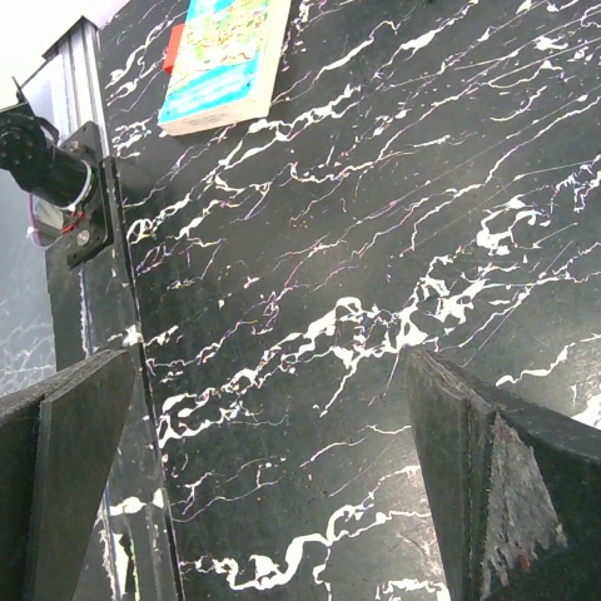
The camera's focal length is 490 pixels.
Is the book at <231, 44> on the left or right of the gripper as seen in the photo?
left
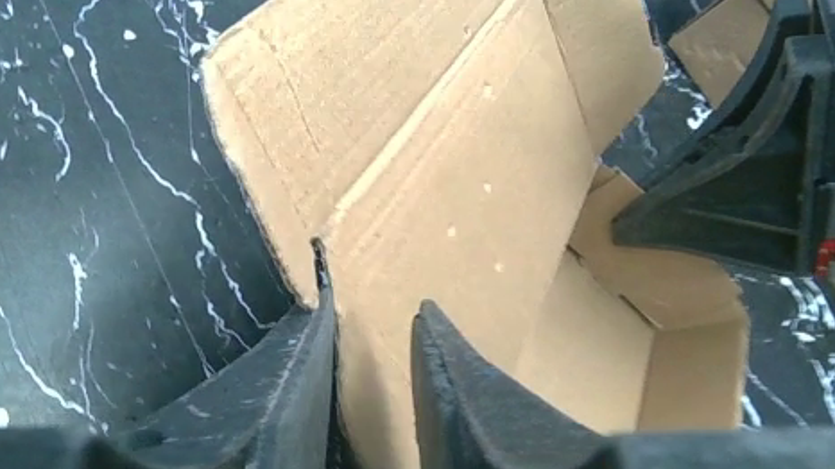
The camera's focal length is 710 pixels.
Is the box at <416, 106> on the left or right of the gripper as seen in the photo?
right
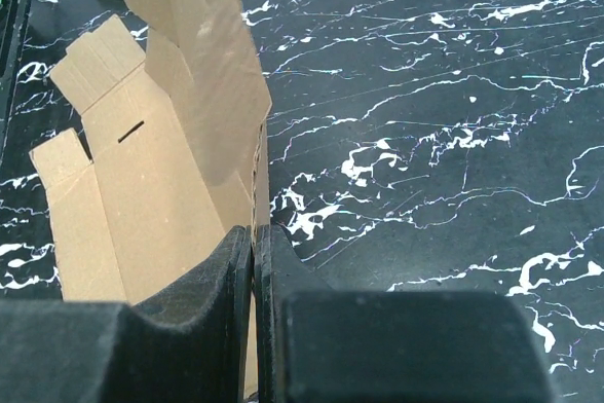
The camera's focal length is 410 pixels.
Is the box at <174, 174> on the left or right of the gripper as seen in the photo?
left
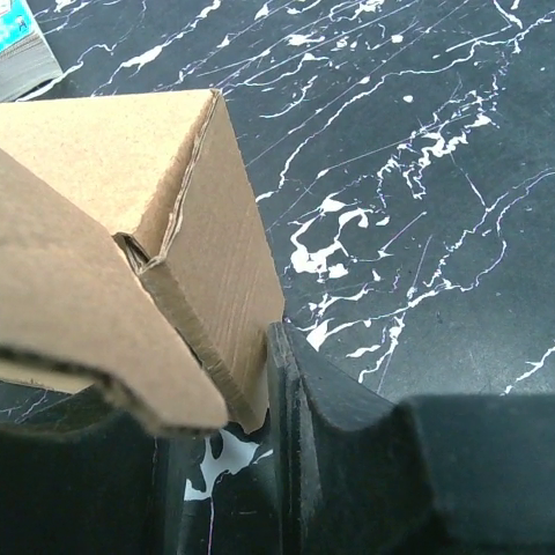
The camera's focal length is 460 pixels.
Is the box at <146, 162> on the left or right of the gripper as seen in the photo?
left
